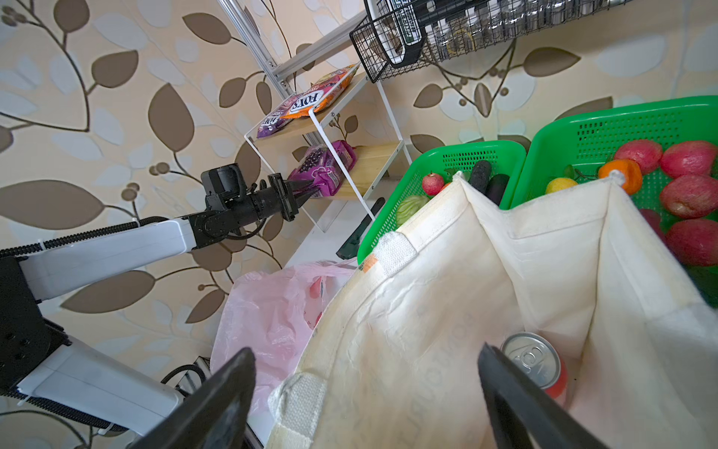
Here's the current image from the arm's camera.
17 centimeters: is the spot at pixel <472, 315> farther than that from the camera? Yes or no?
yes
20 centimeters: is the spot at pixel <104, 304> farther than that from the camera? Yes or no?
yes
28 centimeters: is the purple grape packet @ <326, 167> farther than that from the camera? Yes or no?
yes
